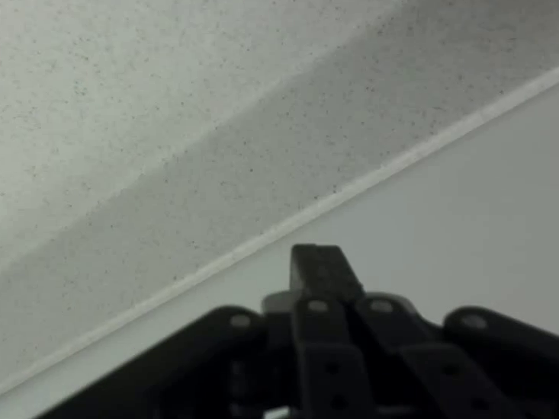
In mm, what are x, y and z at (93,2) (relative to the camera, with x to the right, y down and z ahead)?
(-101, -112, 293)

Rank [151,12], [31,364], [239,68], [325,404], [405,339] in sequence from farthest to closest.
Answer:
[31,364], [239,68], [151,12], [405,339], [325,404]

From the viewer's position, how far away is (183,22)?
12.69 inches

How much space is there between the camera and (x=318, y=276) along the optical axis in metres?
0.146

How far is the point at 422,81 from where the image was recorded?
13.39 inches

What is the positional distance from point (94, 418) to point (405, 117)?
0.282 m

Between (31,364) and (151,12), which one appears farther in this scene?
(31,364)

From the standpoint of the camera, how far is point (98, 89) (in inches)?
13.40

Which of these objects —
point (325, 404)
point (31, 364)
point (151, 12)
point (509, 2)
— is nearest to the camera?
point (325, 404)

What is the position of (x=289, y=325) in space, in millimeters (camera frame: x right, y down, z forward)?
(2, 26, 127)

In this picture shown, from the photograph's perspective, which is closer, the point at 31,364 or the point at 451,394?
the point at 451,394

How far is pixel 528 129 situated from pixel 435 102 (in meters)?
0.050

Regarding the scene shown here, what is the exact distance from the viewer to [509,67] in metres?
0.320

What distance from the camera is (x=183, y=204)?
388 millimetres

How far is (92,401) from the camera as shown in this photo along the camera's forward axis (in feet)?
0.304

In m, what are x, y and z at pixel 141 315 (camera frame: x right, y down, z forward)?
(-0.096, 0.074, 0.382)

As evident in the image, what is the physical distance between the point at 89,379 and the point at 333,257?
0.955 ft

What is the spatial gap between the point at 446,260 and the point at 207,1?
0.643 feet

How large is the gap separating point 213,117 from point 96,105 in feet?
0.271

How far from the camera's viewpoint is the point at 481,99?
12.65 inches

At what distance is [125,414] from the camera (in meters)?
0.090

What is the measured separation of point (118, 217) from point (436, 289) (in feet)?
0.754

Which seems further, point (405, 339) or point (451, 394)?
point (405, 339)
